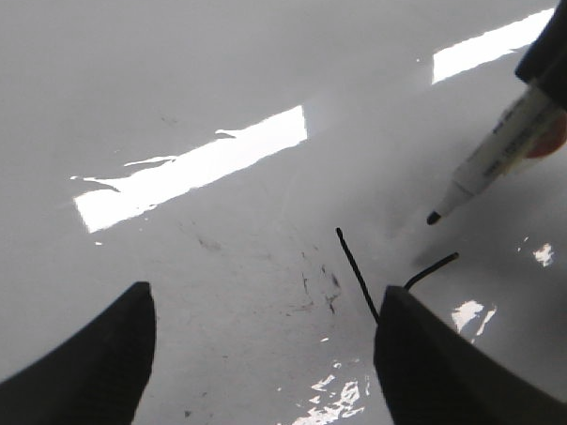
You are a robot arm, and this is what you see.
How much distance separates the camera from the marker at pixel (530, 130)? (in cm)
19.1
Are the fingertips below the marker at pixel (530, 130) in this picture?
yes
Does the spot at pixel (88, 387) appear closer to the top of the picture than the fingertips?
no
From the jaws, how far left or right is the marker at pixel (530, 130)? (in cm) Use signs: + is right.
10.9
